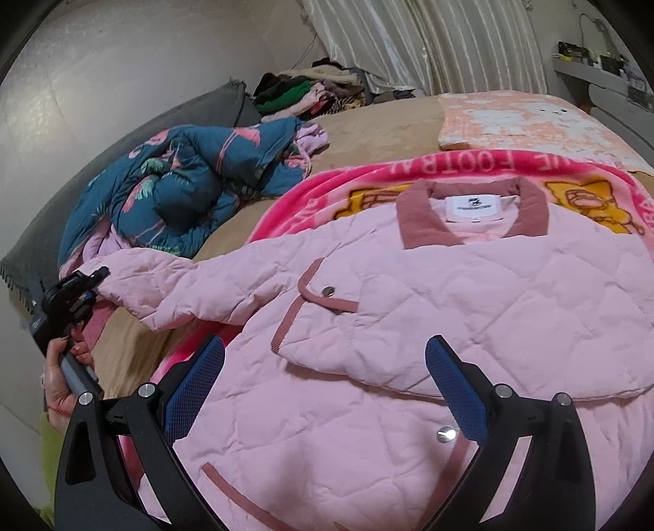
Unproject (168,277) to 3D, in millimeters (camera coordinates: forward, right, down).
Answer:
(341, -247, 15)

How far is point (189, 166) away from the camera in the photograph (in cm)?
64.8

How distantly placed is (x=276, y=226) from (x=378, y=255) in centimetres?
29.7

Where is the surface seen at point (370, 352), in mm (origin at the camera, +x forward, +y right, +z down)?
(199, 38, 70)

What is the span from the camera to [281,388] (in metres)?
0.237

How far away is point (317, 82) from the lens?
1665mm

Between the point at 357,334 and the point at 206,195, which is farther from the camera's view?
the point at 206,195

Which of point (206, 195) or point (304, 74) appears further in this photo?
point (304, 74)

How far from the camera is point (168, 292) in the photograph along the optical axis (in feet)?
1.090

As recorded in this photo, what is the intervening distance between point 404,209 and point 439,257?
0.421 ft

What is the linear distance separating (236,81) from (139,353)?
7.069 feet

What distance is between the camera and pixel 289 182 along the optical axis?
0.705 meters

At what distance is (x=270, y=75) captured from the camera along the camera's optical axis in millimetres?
1637

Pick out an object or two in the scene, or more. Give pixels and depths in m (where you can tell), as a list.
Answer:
- curtain [429,45]
- bright pink blanket [368,184]: 0.499 m
- pale pink quilted jacket [409,319]: 0.206 m
- rumpled teal flamingo-print duvet [184,192]: 0.652 m
- tan bed cover [368,131]: 0.901 m
- peach patterned cloth [523,119]

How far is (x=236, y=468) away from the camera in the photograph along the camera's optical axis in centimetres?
17.3

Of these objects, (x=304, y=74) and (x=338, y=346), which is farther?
(x=304, y=74)

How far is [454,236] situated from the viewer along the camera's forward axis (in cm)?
28.5

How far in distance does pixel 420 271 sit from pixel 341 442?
0.589 ft
